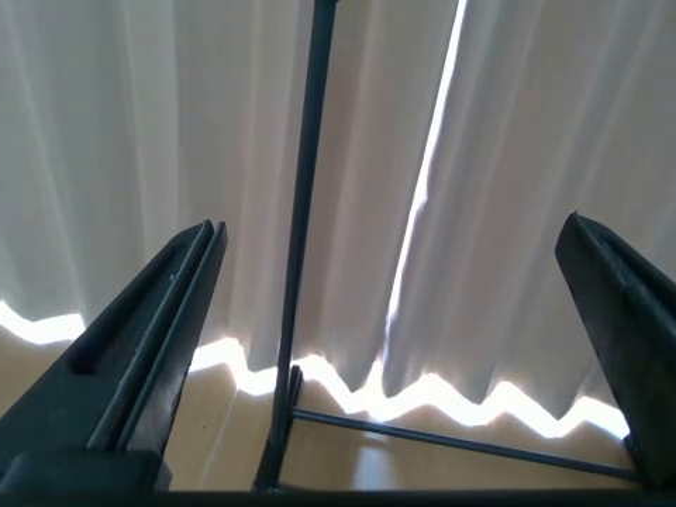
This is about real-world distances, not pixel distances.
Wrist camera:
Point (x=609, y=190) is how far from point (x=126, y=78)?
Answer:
The real-world distance between point (x=126, y=78) and point (x=609, y=190) is approximately 78.5 cm.
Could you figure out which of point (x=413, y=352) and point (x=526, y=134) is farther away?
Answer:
Looking at point (x=413, y=352) and point (x=526, y=134), the one further back is point (x=413, y=352).
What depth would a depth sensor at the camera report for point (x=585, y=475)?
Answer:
Seen from the camera, point (x=585, y=475) lies at a depth of 87.2 cm.
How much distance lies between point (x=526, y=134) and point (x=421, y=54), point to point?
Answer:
Measured point to point, point (x=526, y=134) and point (x=421, y=54) are 20.0 cm apart.
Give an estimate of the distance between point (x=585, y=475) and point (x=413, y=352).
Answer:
Point (x=585, y=475) and point (x=413, y=352) sit about 40.5 cm from each other.
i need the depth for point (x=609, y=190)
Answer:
In camera coordinates, point (x=609, y=190) has a depth of 71.5 cm.
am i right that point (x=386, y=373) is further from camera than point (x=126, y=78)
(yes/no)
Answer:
yes
